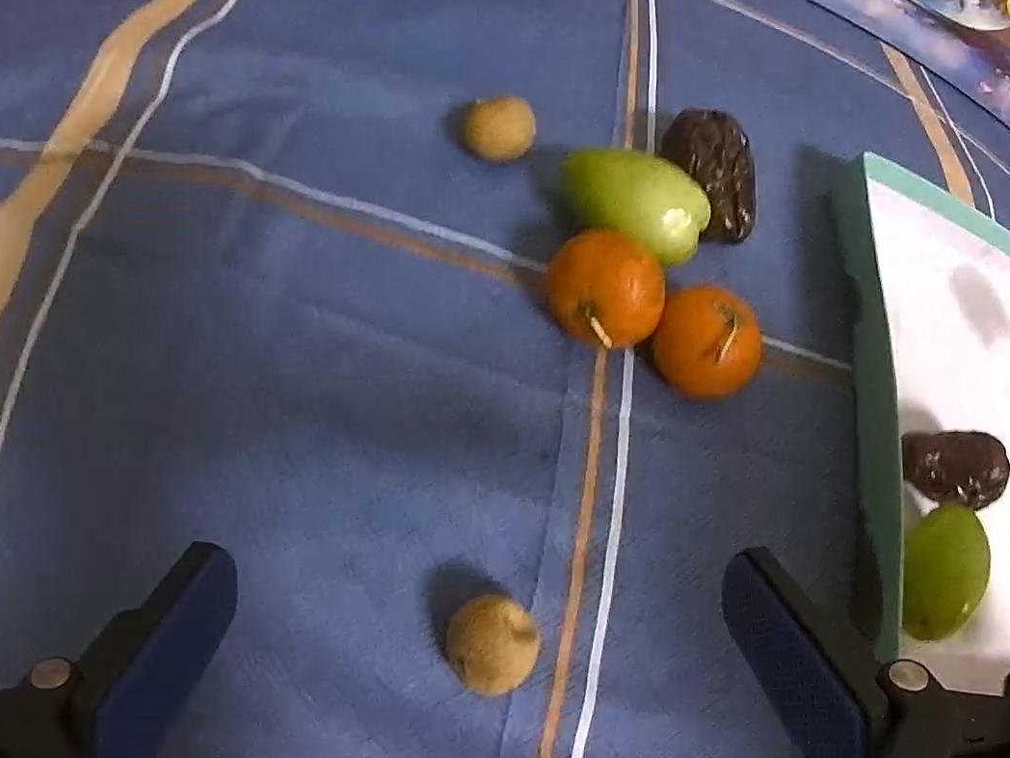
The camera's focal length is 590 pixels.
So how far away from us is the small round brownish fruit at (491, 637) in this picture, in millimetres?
Approximately 135mm.
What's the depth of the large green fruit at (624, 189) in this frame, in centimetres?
The camera is 17.5cm from the large green fruit at (624, 189).
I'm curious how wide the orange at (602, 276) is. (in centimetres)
I'd say 3.6cm.
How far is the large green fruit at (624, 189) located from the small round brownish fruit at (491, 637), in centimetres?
13.5cm
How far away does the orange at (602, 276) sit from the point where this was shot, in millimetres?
Estimated at 164mm.
